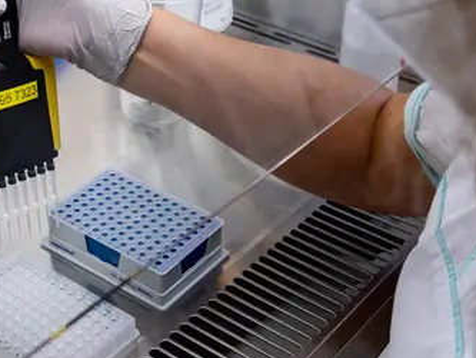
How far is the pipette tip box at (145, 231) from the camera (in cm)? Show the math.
Opposite edges: (64, 198), (207, 274)
Physical span ≈ 16.2 cm
Span in pixels = √((207 − 64)² + (274 − 198)²) = 162 px
Focal length ≈ 930 px
Depth = focal length × physical span ÷ span in pixels = 930 × 16.2 ÷ 162 = 93.0 cm
